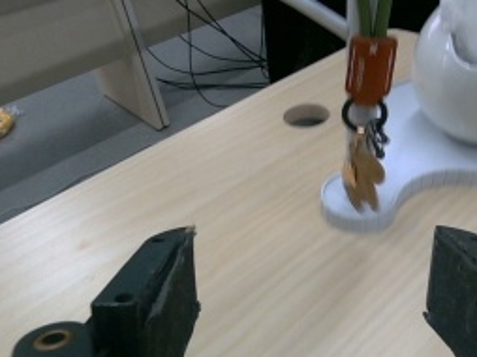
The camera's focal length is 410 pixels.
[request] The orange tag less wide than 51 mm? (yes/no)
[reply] yes
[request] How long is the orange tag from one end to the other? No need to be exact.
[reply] ~37 mm
